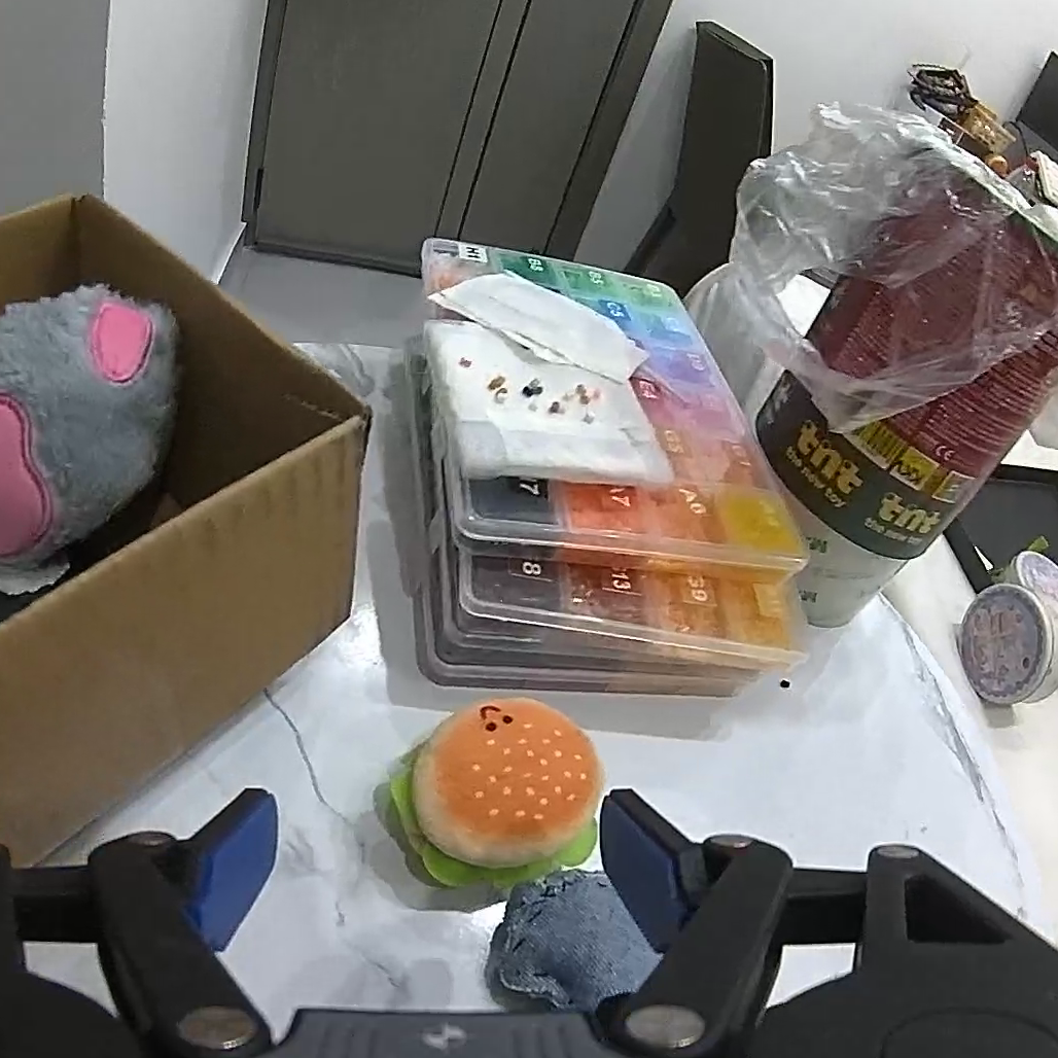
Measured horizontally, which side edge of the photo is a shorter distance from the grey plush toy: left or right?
Left
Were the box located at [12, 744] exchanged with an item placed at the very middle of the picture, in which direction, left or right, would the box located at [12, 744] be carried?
Right
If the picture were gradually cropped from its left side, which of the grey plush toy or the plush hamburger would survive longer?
The plush hamburger
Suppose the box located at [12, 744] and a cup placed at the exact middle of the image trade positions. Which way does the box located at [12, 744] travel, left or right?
Right
